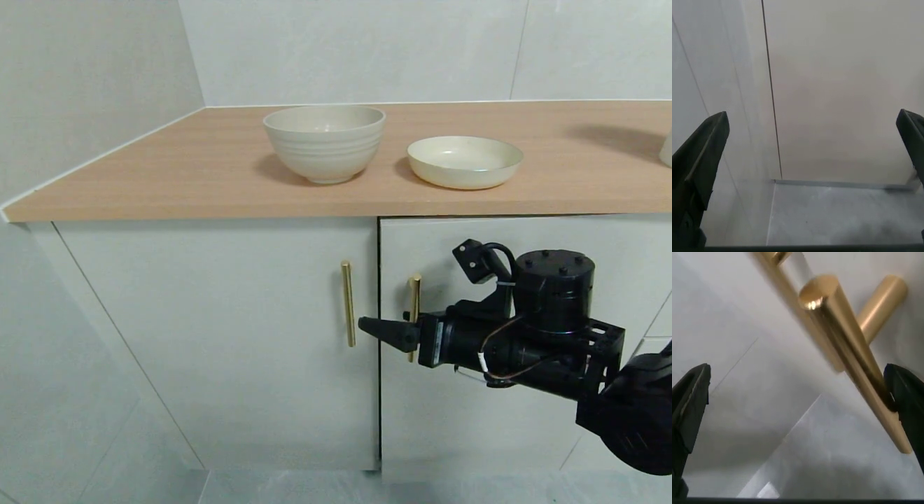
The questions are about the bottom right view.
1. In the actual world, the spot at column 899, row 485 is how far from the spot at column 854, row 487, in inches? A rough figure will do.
approx 5in
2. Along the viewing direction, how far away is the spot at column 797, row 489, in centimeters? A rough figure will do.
The camera is 77cm from the spot at column 797, row 489.
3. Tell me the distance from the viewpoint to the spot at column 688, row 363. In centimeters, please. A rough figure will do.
60cm, roughly.
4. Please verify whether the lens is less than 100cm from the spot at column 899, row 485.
yes
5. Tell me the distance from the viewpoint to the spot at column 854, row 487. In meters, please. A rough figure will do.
That's 0.69m.
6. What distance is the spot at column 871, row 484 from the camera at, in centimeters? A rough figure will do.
Somewhere near 67cm.
